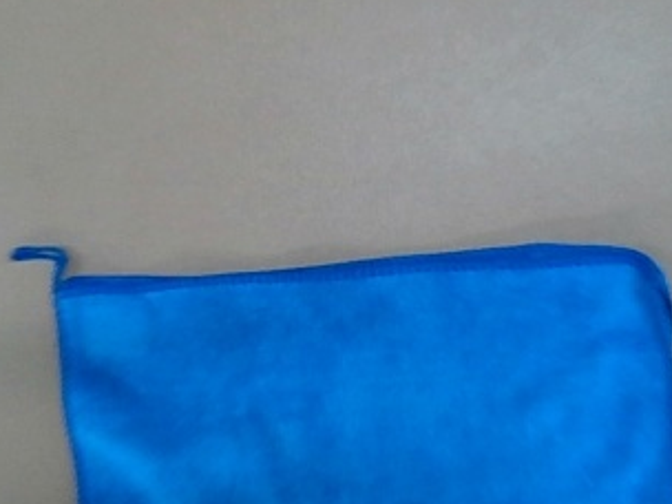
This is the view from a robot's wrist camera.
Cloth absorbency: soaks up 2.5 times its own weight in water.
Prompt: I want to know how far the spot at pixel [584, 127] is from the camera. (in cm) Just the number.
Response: 38.4

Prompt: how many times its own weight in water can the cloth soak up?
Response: 2.5 times

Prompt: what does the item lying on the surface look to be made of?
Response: soft fabric, maybe microfiber

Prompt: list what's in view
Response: blue cloth, plain grey surface

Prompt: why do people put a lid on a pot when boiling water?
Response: It traps heat and steam so the water boils faster.

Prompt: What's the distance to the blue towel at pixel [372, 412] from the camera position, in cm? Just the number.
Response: 40.2

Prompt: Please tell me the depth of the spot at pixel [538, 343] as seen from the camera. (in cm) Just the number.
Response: 39.0

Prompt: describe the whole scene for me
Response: A bright blue cloth with a stitched darker edge lies on a plain grey surface. A small thread or loop sticks out from its top left corner, and the rest of it runs out of the bottom and right of the frame. Nothing else is on the surface.

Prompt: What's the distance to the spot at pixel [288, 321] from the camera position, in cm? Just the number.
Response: 40.4

